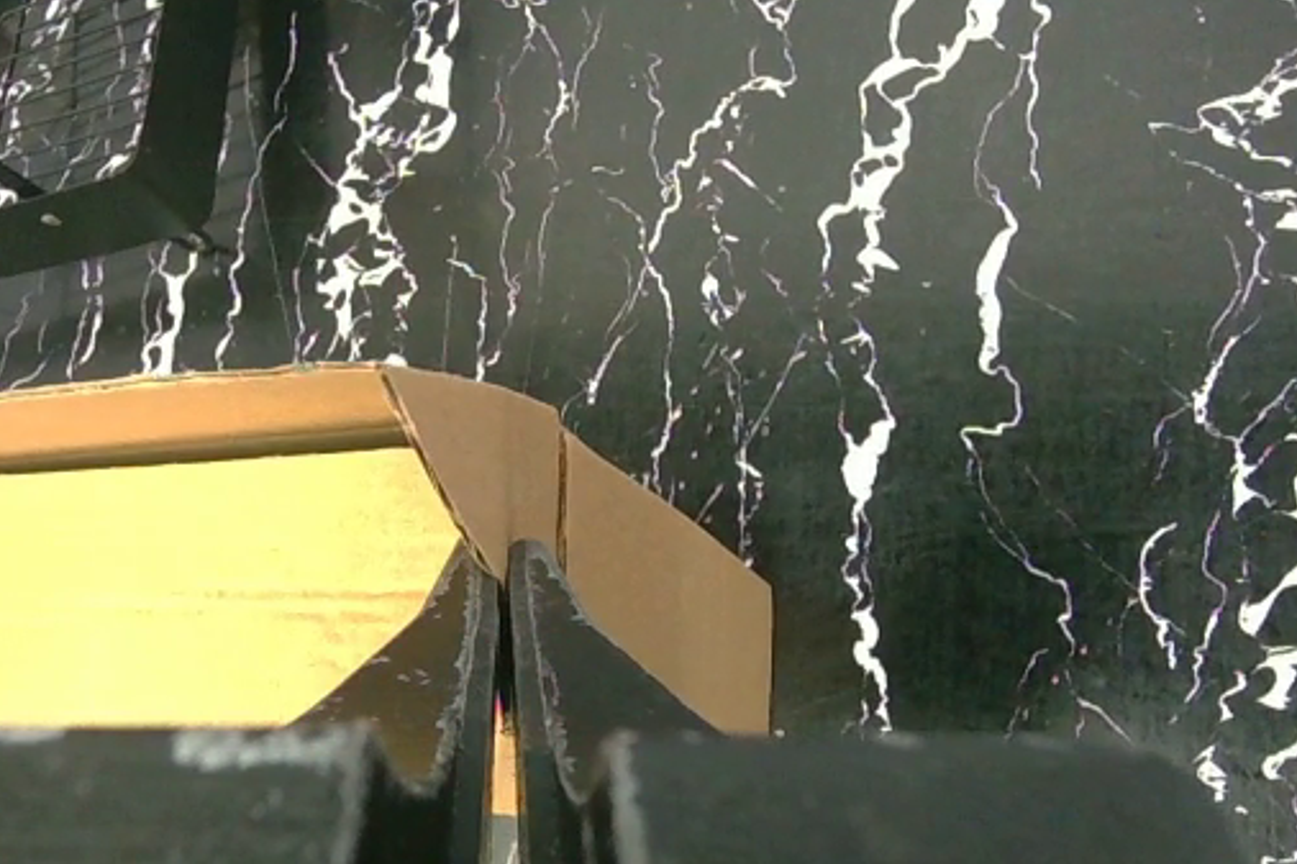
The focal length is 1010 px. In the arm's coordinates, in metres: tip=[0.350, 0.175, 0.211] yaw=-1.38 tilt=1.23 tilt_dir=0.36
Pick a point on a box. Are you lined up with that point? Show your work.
Box: pixel (193, 549)
Spot straight below the gripper: (774, 664)
Error right in the picture ~ -0.073 m
Error up in the picture ~ 0.012 m
Picture right, in the arm's axes = (cos(yaw), sin(yaw)) = (cos(-1.38), sin(-1.38)) = (0.190, -0.982)
Picture up, in the arm's axes = (-sin(yaw), cos(yaw)) = (0.982, 0.190)
Move = error right * picture right + error up * picture up = -0.073 * (0.190, -0.982) + 0.012 * (0.982, 0.190) = (-0.002, 0.074) m
New position = tip + move = (0.350, 0.175) + (-0.002, 0.074) = (0.348, 0.249) m
Distance to move = sqrt((-0.002)**2 + 0.074**2) = 0.074 m
Lined up (within 0.02 m)? 0.074 >= 0.02, so no
